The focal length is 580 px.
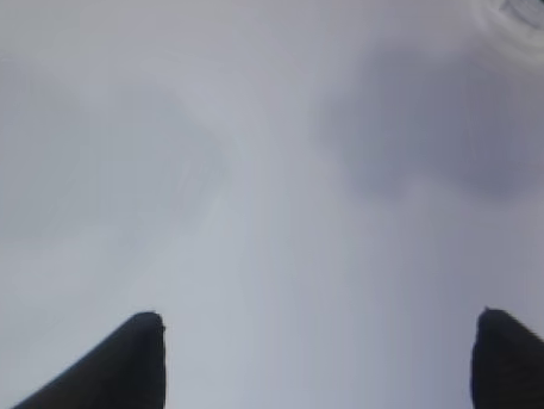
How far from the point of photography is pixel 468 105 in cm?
25.2

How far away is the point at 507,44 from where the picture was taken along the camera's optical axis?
0.251 meters

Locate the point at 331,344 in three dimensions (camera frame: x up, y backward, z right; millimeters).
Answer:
(-61, -256, 26)

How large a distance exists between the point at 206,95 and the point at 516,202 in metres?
0.143

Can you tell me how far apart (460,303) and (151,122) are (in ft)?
0.512

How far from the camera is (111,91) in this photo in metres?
0.258

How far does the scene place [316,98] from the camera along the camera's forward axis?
0.836 ft

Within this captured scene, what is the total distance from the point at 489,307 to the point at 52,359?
7.53 inches

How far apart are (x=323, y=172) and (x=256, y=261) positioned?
0.160ft

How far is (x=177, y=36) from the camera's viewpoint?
0.257 meters

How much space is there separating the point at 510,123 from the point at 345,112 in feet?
0.237

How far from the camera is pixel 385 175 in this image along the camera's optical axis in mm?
254

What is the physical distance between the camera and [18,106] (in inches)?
10.23

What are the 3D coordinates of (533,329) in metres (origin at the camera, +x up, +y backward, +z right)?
(-0.055, -0.253, 0.115)

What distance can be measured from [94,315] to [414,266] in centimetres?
14.1

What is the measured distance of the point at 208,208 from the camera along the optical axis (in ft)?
0.845

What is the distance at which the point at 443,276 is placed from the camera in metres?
0.253

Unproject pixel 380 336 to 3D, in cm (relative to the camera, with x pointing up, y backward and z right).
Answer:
(-5.8, -25.5, 4.8)
